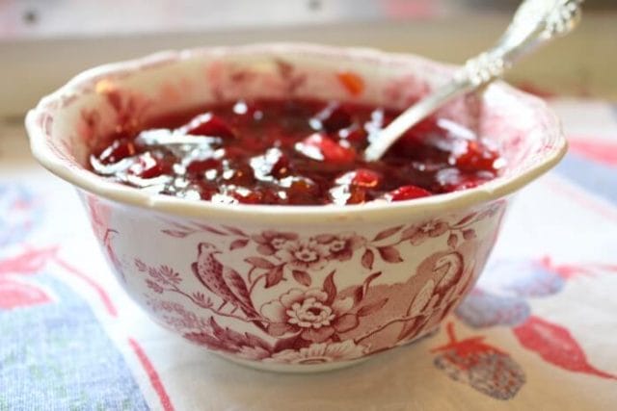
Prompt: Tell me: the bowl rim at column 276, row 212 or the bowl foot, which is nearer the camera?
Response: bowl rim

Prompt: Report the longest visible dimension of the bowl rim at column 276, row 212. (in m) No need to be exact. Number only.
Response: 0.15

Prompt: Please tell me the depth of the bowl at column 292, row 248 as seen from the camera. (in m) No need to be exact. Number only.
Response: 0.33

